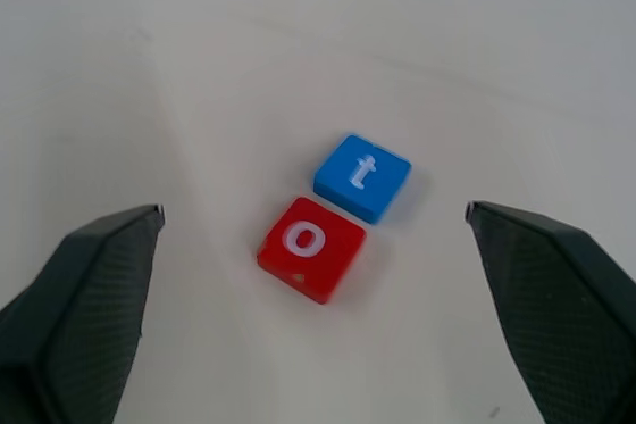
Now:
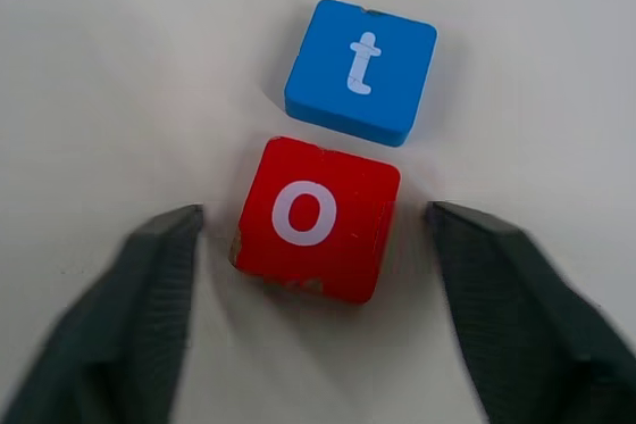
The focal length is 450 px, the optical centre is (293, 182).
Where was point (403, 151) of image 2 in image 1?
[374, 228]
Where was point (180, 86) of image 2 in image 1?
[252, 160]
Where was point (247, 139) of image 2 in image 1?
[282, 198]
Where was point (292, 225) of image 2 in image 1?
[296, 243]
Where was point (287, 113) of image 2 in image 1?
[313, 189]
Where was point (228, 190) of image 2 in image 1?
[262, 223]
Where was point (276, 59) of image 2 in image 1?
[313, 159]
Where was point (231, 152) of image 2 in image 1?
[270, 203]
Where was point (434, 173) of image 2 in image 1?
[389, 246]
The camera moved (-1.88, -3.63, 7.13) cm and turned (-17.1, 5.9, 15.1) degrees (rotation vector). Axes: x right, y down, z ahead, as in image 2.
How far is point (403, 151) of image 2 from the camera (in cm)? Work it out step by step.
Match in image 1: (374, 228)
Lens distortion: small
Corrected for the turn = (374, 228) rotated by (17.1, -5.9, -15.1) degrees = (320, 77)
Disparity in x = 320 - 403 = -83 px
Pixels from centre = 320 - 293 = 27 px
Depth = (focal length * move right - pixels from centre * move ahead) / disparity = (450 * (-1.88) - 27 * 7.13) / (-83) = (-846 - 192.51) / (-83) = -1038.51 / (-83) = 12.5 cm
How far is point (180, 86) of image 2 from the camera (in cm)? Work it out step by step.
Match in image 1: (252, 160)
Lens distortion: small
Corrected for the turn = (252, 160) rotated by (17.1, -5.9, -15.1) degrees = (178, 38)
Disparity in y = 38 - 86 = -48 px
Pixels from centre = 38 - 182 = -144 px
Depth = (focal length * move down - pixels from centre * move ahead) / disparity = (450 * (-3.63) - (-144) * 7.13) / (-48) = (-1633.5 - (-1026.72)) / (-48) = -606.78 / (-48) = 12.6 cm
